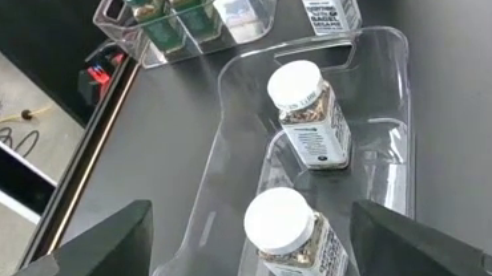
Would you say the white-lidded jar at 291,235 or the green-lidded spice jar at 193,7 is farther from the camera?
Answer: The green-lidded spice jar
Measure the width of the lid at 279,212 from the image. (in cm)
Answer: About 4.5cm
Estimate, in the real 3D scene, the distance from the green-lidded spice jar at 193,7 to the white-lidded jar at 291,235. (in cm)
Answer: About 41.0cm
